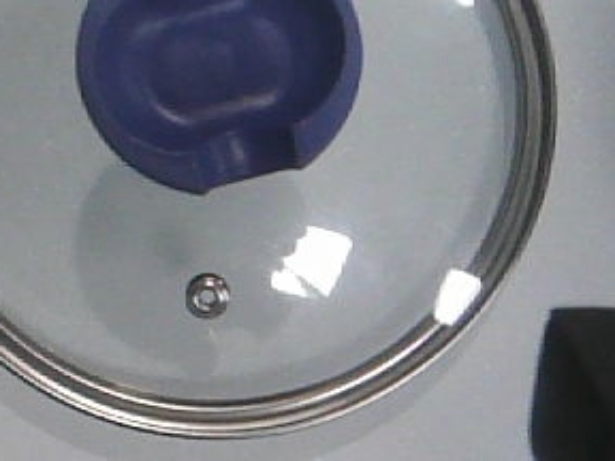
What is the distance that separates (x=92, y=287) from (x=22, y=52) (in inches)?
2.64

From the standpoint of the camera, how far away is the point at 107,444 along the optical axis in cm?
27.5

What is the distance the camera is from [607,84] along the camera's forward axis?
289 mm

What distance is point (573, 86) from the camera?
28.9cm

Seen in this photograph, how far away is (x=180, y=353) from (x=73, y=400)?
0.099ft

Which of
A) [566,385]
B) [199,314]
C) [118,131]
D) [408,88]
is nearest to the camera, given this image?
[566,385]

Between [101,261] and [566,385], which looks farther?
[101,261]

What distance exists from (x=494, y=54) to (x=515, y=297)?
0.214 feet

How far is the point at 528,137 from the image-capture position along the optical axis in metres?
0.28

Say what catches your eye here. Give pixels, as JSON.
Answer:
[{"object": "glass lid", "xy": [214, 105]}]

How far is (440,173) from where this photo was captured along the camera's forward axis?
0.28 meters

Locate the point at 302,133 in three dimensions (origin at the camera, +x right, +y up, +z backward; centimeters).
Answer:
(-0.1, 2.1, -22.5)

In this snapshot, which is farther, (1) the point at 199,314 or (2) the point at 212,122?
(1) the point at 199,314

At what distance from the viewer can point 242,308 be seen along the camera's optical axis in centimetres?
28.0

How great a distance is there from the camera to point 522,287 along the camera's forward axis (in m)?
0.28

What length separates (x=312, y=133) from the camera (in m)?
0.23

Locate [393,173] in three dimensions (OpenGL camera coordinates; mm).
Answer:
(23, 15, -284)

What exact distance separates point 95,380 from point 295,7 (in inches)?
4.36
